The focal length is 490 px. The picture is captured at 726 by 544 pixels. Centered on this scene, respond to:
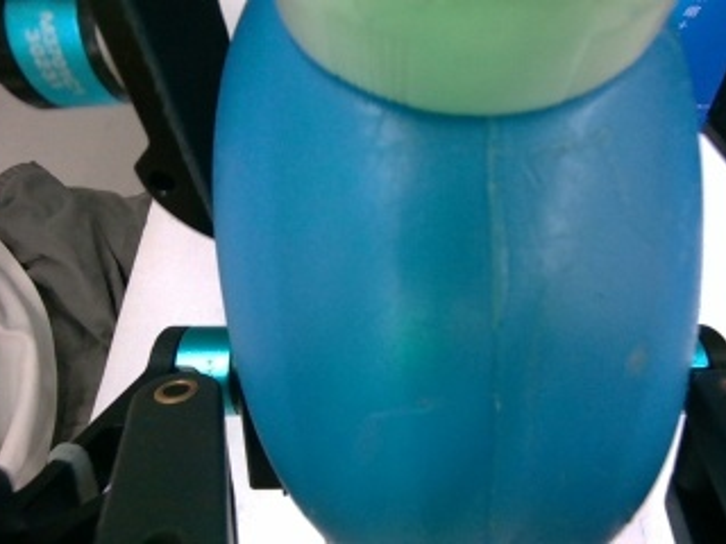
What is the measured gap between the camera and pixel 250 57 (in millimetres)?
52

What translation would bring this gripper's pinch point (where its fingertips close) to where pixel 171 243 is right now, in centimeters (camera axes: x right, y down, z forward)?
(-13.6, -2.5, 21.2)

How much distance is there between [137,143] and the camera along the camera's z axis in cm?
113.5

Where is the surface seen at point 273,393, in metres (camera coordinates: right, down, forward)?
(-0.011, 0.015, 0.060)

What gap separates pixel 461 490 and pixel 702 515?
0.124 feet

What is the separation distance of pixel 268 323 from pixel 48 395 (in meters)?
0.33

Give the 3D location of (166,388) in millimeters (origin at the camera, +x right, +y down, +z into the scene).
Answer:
(-27, 16, 68)

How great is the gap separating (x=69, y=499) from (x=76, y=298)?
315mm

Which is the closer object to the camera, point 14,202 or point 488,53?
point 488,53

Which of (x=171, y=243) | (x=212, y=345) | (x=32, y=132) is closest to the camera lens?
(x=212, y=345)

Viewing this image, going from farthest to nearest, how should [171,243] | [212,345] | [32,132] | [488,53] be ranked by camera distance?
[32,132]
[171,243]
[212,345]
[488,53]

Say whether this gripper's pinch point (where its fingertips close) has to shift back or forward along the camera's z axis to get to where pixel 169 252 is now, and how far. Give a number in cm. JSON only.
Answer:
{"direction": "forward", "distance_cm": 20.9}

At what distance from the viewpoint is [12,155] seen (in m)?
1.14

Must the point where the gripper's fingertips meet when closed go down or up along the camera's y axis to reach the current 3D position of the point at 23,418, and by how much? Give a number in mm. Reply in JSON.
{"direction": "down", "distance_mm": 82}

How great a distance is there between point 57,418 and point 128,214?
0.493 feet

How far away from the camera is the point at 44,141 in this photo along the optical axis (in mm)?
1150

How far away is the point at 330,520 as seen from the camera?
63 mm

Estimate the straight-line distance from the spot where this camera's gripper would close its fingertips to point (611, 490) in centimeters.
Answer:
5.9

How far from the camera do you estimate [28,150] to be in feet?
3.75

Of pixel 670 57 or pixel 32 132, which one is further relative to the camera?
pixel 32 132

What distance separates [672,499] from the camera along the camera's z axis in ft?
0.24

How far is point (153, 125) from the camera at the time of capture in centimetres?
6.3

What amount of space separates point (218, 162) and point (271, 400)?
30 mm

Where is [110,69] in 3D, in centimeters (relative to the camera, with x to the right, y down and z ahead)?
(-3.2, -2.6, 6.3)

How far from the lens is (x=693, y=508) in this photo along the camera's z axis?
2.67 inches

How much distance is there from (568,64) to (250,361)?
0.156 feet

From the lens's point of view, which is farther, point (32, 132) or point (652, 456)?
point (32, 132)
